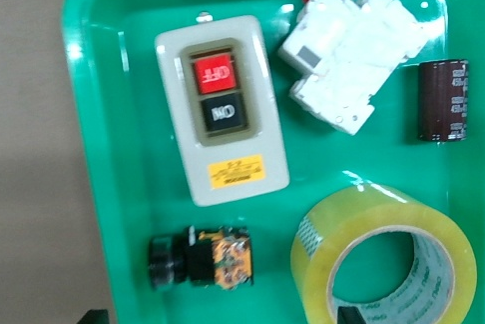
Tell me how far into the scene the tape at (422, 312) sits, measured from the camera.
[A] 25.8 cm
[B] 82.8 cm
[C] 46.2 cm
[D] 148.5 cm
A
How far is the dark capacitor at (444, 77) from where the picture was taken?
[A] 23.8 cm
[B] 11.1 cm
A
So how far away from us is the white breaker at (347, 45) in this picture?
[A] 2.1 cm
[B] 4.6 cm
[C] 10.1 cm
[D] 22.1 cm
D
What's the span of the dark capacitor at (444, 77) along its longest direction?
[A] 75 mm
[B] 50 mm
B
